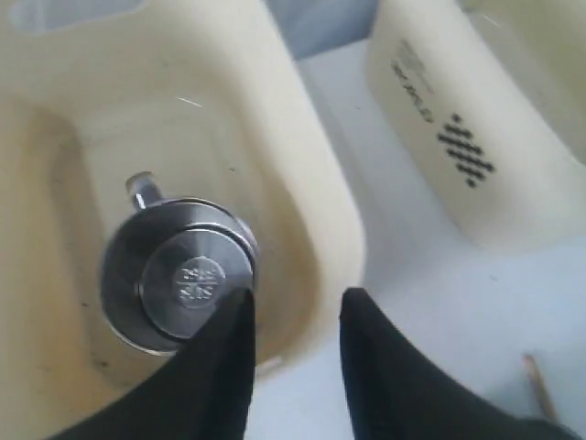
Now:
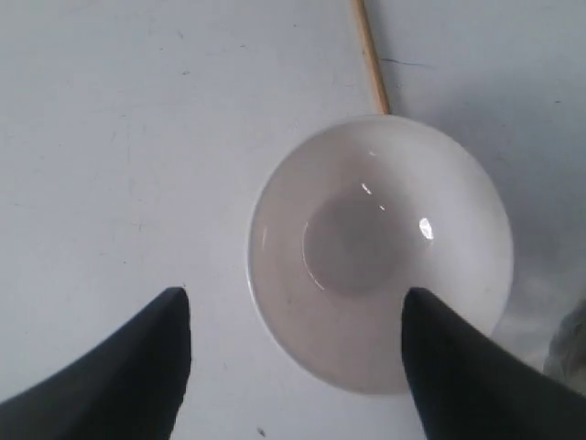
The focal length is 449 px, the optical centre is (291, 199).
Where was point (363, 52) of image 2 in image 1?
out of view
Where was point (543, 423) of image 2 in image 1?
on the gripper
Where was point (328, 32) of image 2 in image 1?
out of view
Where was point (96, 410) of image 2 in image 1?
on the gripper
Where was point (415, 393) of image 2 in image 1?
on the gripper
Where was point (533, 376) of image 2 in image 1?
on the gripper
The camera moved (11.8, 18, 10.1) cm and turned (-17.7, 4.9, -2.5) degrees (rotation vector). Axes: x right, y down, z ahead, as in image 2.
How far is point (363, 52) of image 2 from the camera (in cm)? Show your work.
Same point in image 1: out of view, so can't triangulate
Depth ~ 25.1 cm
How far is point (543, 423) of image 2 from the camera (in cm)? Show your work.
Same point in image 1: it moves with the camera, so can't triangulate
Depth ~ 6.2 cm
